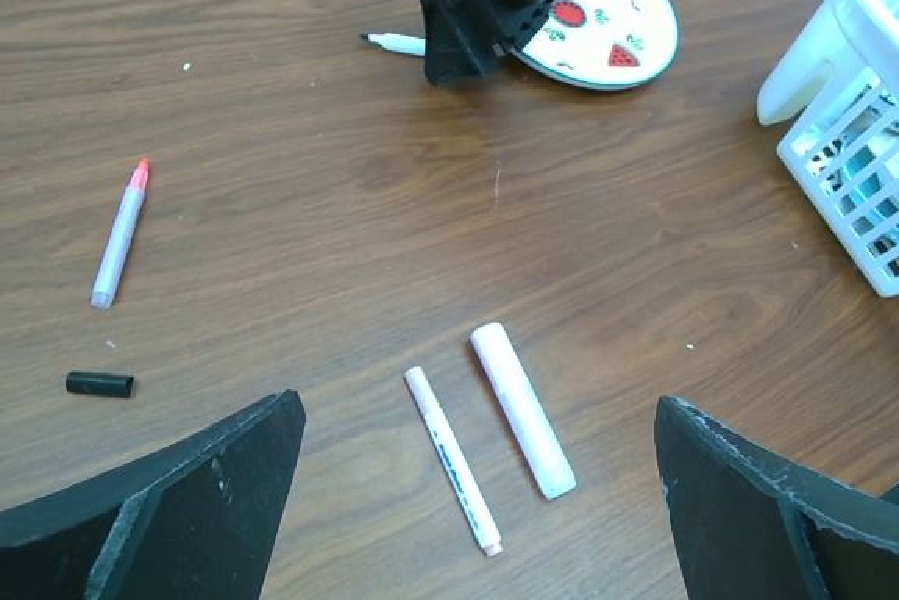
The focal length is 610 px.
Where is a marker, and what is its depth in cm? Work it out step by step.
Pixel: (459, 474)
Opposite edges: (410, 369), (496, 553)
Apparent size = √((496 − 410)² + (553 − 369)²) = 203 px
Physical size ≈ 12.3 cm
Depth = focal length × physical size / apparent size = 610 × 12.3 / 203 = 37.0 cm
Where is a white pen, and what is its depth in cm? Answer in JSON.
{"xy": [400, 44], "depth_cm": 49.9}
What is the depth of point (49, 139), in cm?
38.9
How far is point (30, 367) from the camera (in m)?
0.333
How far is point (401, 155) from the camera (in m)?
0.460
